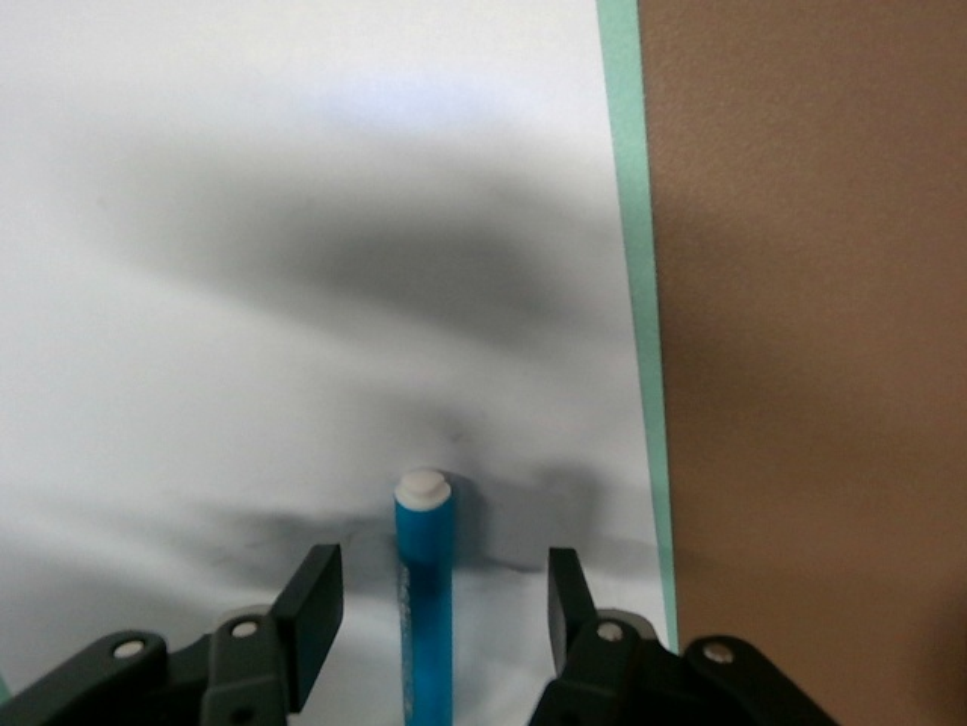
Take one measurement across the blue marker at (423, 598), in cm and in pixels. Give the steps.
Actual span ≈ 1.5 cm
Endpoints: (399, 598), (452, 598)
Apparent span = 452 − 399 = 53 px
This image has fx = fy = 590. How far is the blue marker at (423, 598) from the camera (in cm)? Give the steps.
Depth = focal length × actual span / apparent span = 590 × 1.5 / 53 = 16.7 cm
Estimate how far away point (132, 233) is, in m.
0.144
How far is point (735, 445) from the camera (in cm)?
16.9
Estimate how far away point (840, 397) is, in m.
0.165
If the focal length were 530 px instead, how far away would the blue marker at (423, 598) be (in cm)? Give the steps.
Depth = focal length × actual span / apparent span = 530 × 1.5 / 53 = 15.0 cm
